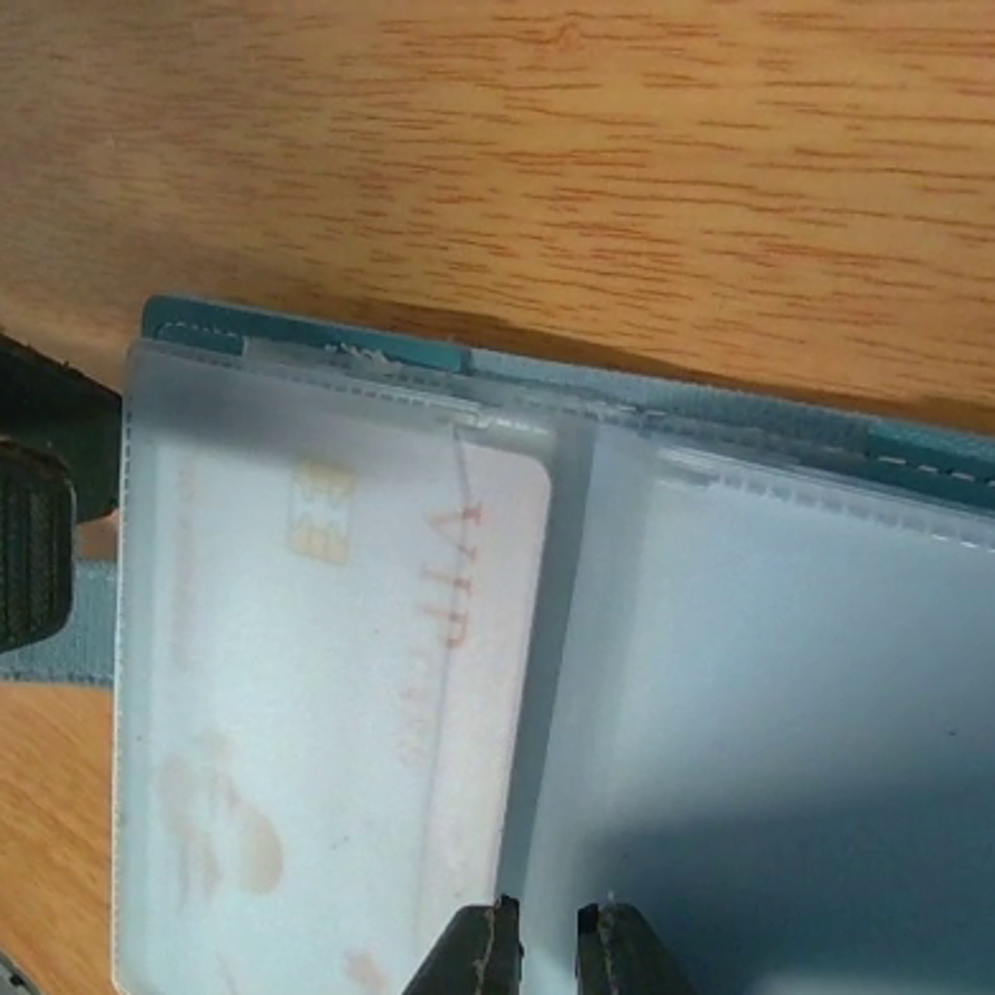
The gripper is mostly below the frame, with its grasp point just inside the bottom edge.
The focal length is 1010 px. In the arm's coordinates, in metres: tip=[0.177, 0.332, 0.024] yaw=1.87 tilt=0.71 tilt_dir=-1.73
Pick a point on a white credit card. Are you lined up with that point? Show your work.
White credit card: pixel (332, 561)
Going straight down, the gripper lands at: (581, 937)
Gap right in the image ≈ -0.031 m
Gap up in the image ≈ 0.036 m
Image right, in the arm's axes = (cos(yaw), sin(yaw)) = (cos(1.87), sin(1.87)) = (-0.295, 0.956)
Image up, in the arm's axes = (-sin(yaw), cos(yaw)) = (-0.956, -0.295)
Move = gap right × image right + gap up × image up = -0.031 × (-0.295, 0.956) + 0.036 × (-0.956, -0.295) = (-0.025, -0.040) m
New position = tip + move = (0.177, 0.332) + (-0.025, -0.040) = (0.152, 0.292) m
Distance to move = √((-0.025)² + (-0.040)²) = 0.047 m
Lined up (within 0.02 m)? 0.047 ≥ 0.02, so no
